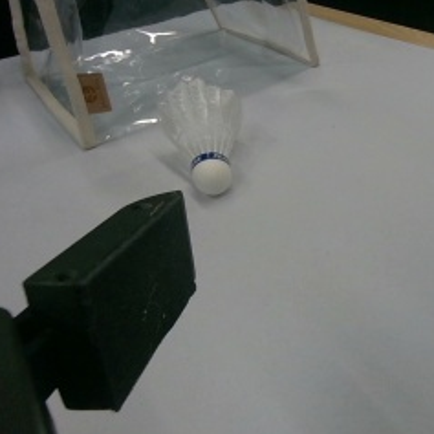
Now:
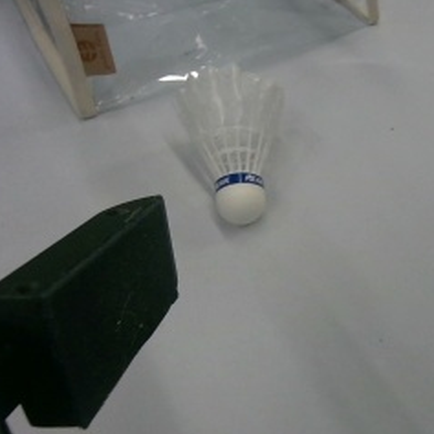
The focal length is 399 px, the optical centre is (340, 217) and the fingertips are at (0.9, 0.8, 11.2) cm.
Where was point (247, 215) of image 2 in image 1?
[217, 186]
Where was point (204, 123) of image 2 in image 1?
[180, 124]
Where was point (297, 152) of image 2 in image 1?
[257, 149]
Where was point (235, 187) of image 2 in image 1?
[205, 163]
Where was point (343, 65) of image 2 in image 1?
[293, 93]
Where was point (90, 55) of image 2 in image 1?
[92, 97]
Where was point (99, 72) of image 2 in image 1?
[99, 110]
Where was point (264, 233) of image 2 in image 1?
[232, 200]
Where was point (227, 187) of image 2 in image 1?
[199, 164]
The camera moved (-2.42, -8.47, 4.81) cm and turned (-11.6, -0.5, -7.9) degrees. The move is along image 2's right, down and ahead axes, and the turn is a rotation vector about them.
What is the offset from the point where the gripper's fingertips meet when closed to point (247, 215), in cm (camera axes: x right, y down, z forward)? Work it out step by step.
Match in image 1: (217, 186)
Lens distortion: small
Corrected for the turn = (217, 186) rotated by (11.6, 0.5, 7.9) degrees = (227, 85)
Parallax in y = 85 - 215 = -130 px
Pixels from centre = 85 - 217 = -132 px
Depth = (focal length × move down - pixels from centre × move ahead) / parallax = (399 × (-8.47) - (-132) × 4.81) / (-130) = (-3379.53 - (-634.92)) / (-130) = -2744.61 / (-130) = 21.1 cm
Right of the camera = (x - centre x) × depth / focal length = (247 - 340) × 21.1 / 399 = -4.9 cm
Down from the camera = (y - centre y) × depth / focal length = (215 - 217) × 21.1 / 399 = -0.1 cm
Offset = (right, down, depth) - fingertips = (-4.9, -0.1, 21.1) - (0.9, 0.8, 11.2) = (-5.8, -0.9, 9.9) cm
Between the fingers? no
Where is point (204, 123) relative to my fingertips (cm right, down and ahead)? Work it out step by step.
Match in image 1: (180, 124)
Lens distortion: small
Corrected for the turn = (180, 124) rotated by (11.6, 0.5, 7.9) degrees = (193, 11)
Parallax in y = 11 - 123 = -112 px
Pixels from centre = 11 - 217 = -206 px
Depth = (focal length × move down - pixels from centre × move ahead) / parallax = (399 × (-8.47) - (-206) × 4.81) / (-112) = (-3379.53 - (-990.86)) / (-112) = -2388.67 / (-112) = 21.3 cm
Right of the camera = (x - centre x) × depth / focal length = (204 - 340) × 21.3 / 399 = -7.3 cm
Down from the camera = (y - centre y) × depth / focal length = (123 - 217) × 21.3 / 399 = -5.0 cm
Offset = (right, down, depth) - fingertips = (-7.3, -5.0, 21.3) - (0.9, 0.8, 11.2) = (-8.2, -5.8, 10.1) cm
Between the fingers? no
